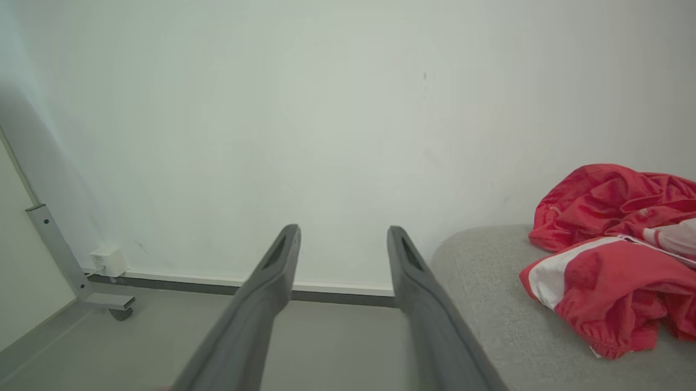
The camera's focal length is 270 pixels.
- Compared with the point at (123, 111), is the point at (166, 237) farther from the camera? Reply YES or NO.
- YES.
